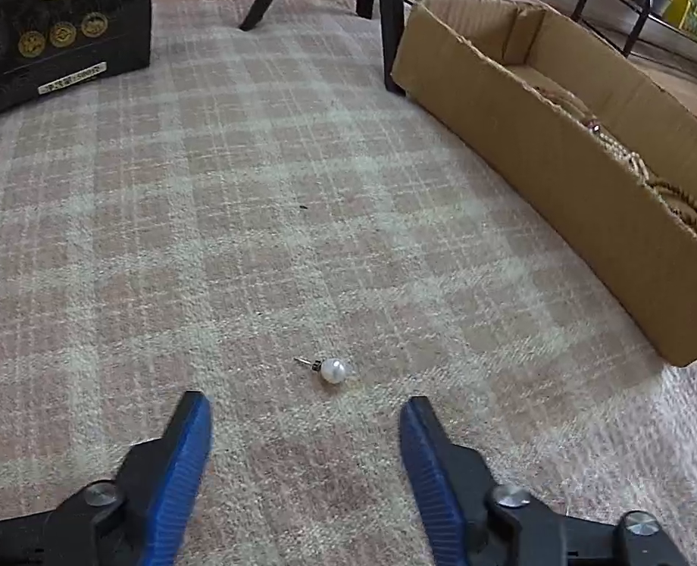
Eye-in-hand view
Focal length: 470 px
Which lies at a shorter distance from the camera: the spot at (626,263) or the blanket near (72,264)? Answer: blanket near (72,264)
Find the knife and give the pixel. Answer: Not in the image
